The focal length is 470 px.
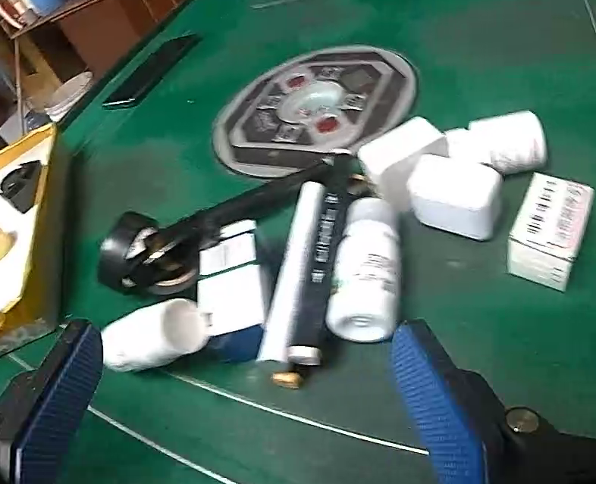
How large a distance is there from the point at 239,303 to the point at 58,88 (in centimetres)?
235.1

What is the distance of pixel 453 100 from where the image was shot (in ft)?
1.128

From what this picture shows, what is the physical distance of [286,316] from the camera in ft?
0.782

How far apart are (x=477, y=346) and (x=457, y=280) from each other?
0.042 meters

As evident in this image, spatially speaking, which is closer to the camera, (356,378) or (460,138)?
(356,378)

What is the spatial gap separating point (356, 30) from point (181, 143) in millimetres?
227

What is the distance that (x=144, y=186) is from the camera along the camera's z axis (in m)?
0.418

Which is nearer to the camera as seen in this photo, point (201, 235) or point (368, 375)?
point (368, 375)

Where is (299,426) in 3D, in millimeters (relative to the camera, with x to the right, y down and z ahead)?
(2, 94, 226)

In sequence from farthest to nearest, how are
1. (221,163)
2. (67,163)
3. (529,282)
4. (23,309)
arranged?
(67,163), (221,163), (23,309), (529,282)

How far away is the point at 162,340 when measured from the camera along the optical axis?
22.6 cm

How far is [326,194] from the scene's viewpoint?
11.44 inches

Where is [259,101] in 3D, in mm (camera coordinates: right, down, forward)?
(-37, -138, 444)

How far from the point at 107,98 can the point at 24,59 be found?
1978 mm

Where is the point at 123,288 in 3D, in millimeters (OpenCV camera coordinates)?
(-118, 34, 302)

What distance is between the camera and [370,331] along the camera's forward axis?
23.2cm

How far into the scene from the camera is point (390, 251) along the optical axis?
0.245m

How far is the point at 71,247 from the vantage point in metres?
0.397

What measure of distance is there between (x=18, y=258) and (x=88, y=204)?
3.65 inches

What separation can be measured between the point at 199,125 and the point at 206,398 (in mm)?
295

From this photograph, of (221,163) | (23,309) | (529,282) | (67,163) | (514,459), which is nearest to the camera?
(514,459)

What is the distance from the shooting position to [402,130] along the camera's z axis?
0.275m

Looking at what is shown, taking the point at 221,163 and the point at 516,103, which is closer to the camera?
the point at 516,103
